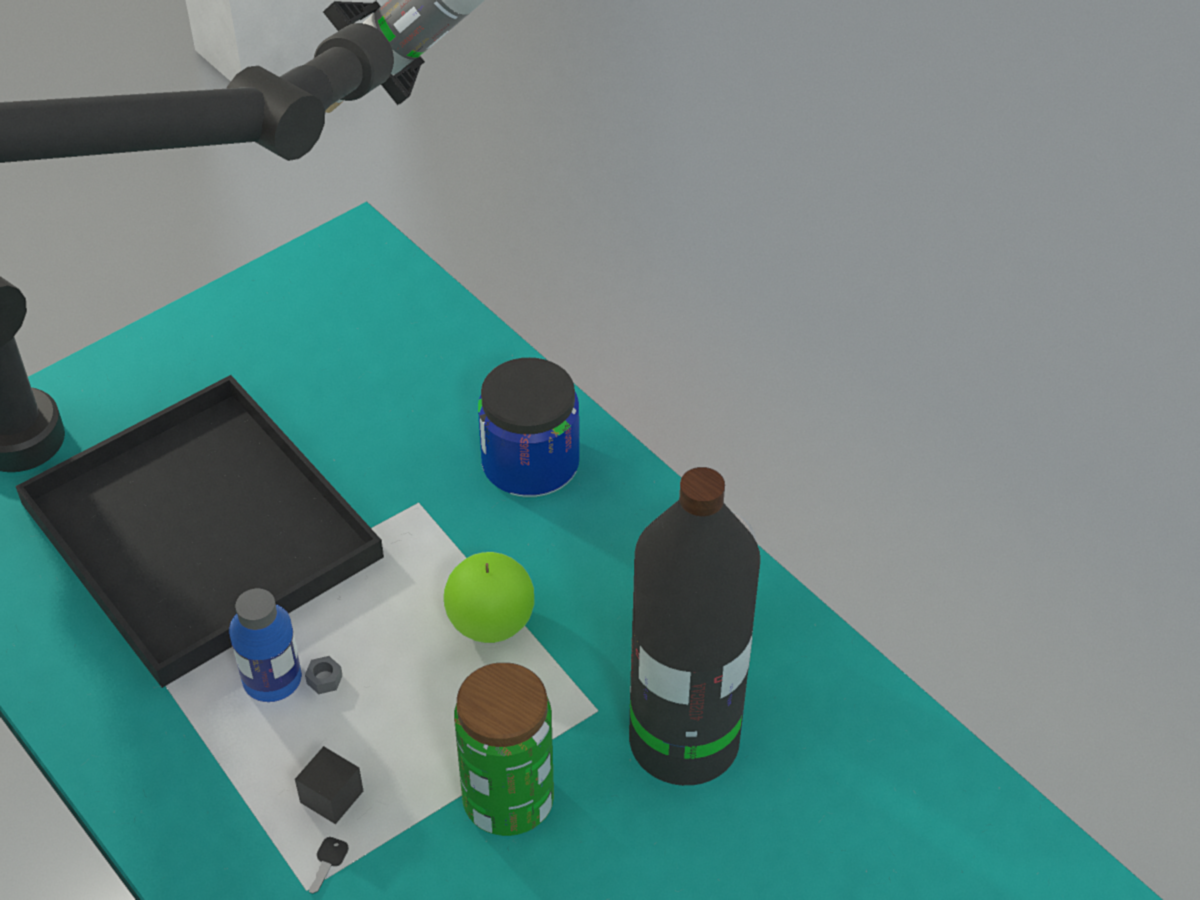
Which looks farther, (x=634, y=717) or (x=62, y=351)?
(x=62, y=351)

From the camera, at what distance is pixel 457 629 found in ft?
4.899

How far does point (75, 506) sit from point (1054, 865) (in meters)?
0.870

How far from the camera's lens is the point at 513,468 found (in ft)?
5.200

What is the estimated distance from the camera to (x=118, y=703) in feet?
4.837

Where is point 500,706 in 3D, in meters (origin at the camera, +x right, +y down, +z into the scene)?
(-0.071, 0.183, 1.308)

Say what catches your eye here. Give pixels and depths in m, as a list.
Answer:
- jar (505, 748): 1.305 m
- block (329, 785): 1.385 m

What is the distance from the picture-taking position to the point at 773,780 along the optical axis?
1430 mm

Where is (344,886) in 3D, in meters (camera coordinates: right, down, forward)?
(-0.190, 0.325, 1.369)

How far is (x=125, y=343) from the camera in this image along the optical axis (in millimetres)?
1740

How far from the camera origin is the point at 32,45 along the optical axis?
11.636ft

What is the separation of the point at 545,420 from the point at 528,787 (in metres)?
0.339

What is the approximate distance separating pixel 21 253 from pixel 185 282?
0.300 meters

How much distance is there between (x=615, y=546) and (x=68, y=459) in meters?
0.486

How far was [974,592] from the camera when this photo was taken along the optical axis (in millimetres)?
2690

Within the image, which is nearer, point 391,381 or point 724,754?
point 724,754

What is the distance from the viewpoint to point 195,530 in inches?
62.49

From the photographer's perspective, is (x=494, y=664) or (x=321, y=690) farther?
(x=321, y=690)
